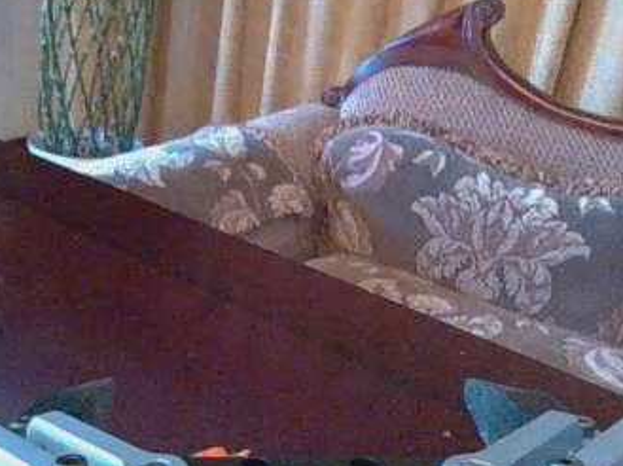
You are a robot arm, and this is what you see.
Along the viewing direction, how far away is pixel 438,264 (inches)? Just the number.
55.1
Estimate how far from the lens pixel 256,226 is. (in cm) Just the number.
135.0
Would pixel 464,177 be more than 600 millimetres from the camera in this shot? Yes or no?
yes
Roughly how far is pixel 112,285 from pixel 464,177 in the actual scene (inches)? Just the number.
40.8
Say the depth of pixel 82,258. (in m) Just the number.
0.477
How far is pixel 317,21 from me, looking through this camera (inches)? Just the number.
92.1
